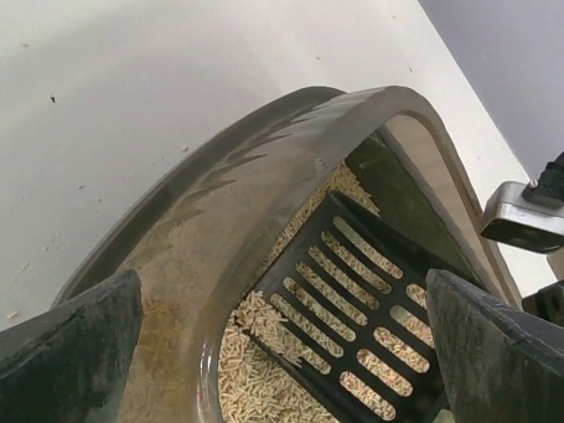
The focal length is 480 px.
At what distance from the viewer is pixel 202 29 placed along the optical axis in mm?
320

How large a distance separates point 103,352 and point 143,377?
22 millimetres

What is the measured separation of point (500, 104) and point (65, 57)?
0.571m

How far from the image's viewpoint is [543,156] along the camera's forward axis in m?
0.666

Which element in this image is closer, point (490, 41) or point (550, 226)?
point (550, 226)

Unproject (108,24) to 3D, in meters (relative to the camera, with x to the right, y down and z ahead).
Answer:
(-0.098, -0.106, 0.276)

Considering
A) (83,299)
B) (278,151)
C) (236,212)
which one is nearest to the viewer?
(83,299)

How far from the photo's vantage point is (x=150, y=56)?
0.944ft

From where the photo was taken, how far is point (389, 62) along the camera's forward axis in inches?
18.02

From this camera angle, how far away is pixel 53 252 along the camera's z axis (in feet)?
0.738

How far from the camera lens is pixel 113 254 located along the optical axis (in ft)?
0.567

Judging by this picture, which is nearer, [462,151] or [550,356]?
[550,356]

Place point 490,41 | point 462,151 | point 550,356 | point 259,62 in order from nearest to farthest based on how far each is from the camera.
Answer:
point 550,356 → point 259,62 → point 462,151 → point 490,41

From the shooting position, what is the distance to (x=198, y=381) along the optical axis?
13.1 centimetres

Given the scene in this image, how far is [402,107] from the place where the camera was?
0.775 ft

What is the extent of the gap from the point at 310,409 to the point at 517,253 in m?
0.349

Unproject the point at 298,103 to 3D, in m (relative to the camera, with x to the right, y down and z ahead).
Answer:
(0.008, -0.052, 0.234)

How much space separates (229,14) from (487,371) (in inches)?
11.95

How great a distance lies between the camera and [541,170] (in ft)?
2.225

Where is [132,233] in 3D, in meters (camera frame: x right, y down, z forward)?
(-0.055, 0.008, 0.178)

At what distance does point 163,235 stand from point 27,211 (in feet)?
0.310

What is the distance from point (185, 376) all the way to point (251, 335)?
0.431 feet

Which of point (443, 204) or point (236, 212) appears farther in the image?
point (443, 204)
